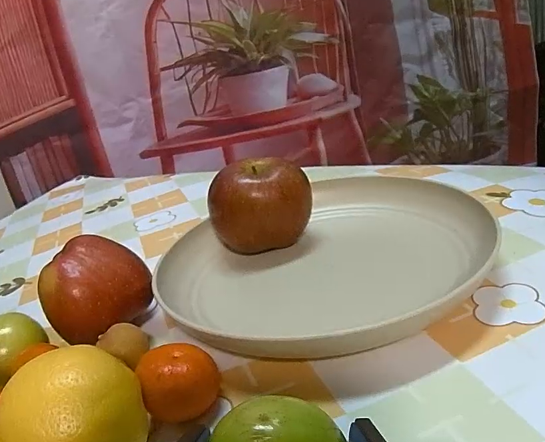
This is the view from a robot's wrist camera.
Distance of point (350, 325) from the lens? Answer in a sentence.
In this image, the depth of point (350, 325) is roughly 0.233 m.

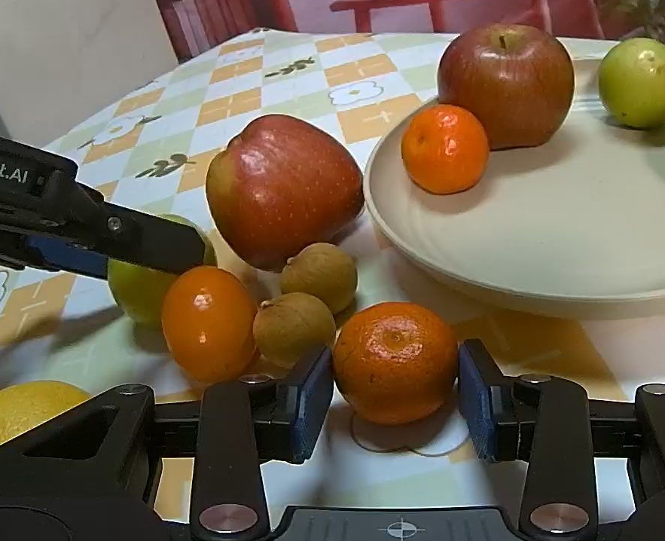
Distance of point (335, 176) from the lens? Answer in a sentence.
In this image, the depth of point (335, 176) is roughly 0.218 m.

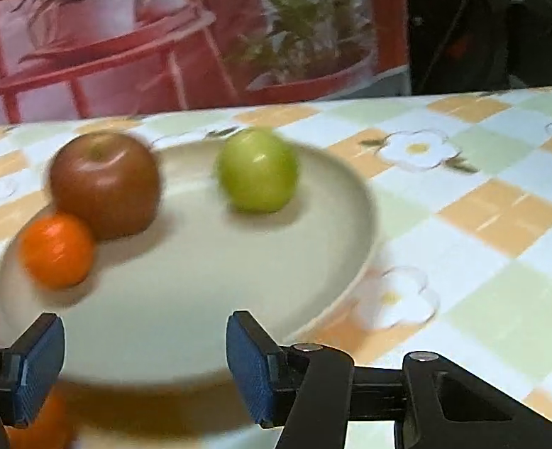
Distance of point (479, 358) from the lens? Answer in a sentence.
In this image, the depth of point (479, 358) is roughly 0.198 m.

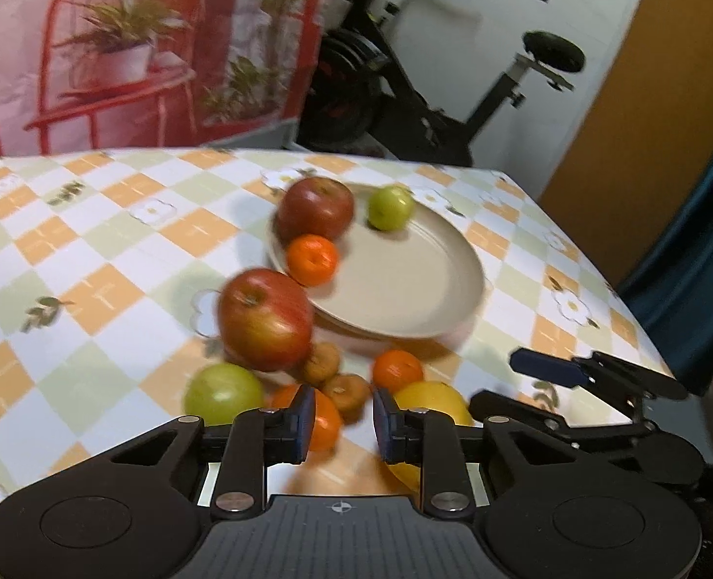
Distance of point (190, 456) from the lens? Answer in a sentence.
In this image, the depth of point (190, 456) is roughly 0.078 m.

